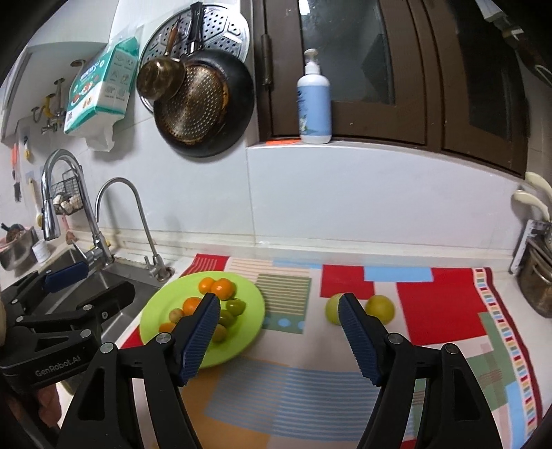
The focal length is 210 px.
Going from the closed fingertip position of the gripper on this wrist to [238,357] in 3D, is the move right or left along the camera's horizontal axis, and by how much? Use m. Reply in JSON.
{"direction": "left", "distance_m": 0.058}

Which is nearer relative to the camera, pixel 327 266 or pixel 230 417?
pixel 230 417

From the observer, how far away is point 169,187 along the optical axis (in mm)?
446

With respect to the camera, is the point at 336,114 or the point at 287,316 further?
the point at 336,114

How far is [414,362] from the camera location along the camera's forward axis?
0.06 m

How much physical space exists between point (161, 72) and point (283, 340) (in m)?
0.47

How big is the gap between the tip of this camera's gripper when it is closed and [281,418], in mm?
178

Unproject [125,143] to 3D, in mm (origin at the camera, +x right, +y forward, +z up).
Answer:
(-403, 411, 246)

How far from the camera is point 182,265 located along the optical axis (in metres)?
0.47

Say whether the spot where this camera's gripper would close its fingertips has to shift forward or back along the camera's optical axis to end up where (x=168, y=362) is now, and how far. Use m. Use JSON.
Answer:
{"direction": "back", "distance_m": 0.066}

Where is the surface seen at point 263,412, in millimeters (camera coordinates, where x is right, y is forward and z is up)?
(-19, 187, -205)

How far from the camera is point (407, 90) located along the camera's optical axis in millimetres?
299

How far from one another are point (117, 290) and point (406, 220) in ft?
1.48

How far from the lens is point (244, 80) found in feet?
0.94

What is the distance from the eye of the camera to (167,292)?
362 millimetres

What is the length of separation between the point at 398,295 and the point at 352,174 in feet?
0.78

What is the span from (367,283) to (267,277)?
7.74 inches

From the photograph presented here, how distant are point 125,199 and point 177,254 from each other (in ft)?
0.80

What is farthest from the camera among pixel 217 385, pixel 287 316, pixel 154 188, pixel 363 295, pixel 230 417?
pixel 154 188

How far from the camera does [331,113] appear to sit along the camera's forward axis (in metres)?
0.37

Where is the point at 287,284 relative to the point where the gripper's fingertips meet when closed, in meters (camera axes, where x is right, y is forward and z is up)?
(0.015, 0.268, -0.051)

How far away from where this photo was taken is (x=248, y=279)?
41.2cm

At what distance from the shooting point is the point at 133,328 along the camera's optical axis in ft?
0.94

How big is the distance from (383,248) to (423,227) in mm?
99

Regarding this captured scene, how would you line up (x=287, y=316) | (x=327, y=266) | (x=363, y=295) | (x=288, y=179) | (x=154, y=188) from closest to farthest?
(x=287, y=316), (x=363, y=295), (x=288, y=179), (x=327, y=266), (x=154, y=188)

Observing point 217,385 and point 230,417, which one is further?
point 217,385

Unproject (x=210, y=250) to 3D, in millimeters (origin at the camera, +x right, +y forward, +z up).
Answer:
(-162, 483, -30)
